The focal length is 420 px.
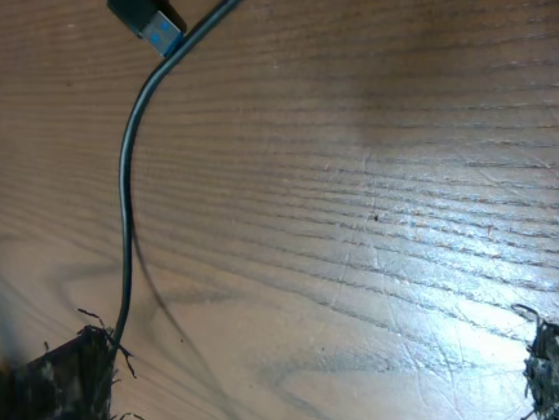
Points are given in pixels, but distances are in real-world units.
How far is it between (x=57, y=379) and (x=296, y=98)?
10.5cm

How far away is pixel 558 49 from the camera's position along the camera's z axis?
3.78 inches

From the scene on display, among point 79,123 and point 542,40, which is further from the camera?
point 79,123

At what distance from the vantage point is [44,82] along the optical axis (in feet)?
0.748

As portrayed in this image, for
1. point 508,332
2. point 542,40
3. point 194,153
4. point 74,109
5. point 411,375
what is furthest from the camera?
point 74,109

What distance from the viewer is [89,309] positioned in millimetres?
294

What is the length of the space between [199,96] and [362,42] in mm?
72

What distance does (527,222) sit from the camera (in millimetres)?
113

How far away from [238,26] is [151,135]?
0.229 ft

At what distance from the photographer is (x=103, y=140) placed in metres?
0.215

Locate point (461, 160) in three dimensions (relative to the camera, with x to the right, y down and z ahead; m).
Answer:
(0.053, -0.014, 0.118)

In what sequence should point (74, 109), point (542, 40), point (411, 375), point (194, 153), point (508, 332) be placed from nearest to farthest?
point (542, 40) → point (508, 332) → point (411, 375) → point (194, 153) → point (74, 109)

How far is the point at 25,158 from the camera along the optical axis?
0.885 ft

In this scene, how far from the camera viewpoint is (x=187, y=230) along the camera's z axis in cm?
20.3

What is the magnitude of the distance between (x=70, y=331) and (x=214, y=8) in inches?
10.85

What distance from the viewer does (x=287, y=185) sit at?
158 mm

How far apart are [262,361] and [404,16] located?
0.533ft

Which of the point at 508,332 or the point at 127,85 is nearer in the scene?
the point at 508,332

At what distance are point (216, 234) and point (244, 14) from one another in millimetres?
92

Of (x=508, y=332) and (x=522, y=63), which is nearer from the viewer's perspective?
(x=522, y=63)

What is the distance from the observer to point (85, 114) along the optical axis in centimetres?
21.7

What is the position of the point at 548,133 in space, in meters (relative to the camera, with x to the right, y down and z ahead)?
(0.070, -0.020, 0.103)

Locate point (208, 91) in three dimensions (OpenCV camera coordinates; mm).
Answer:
(-27, -46, 165)
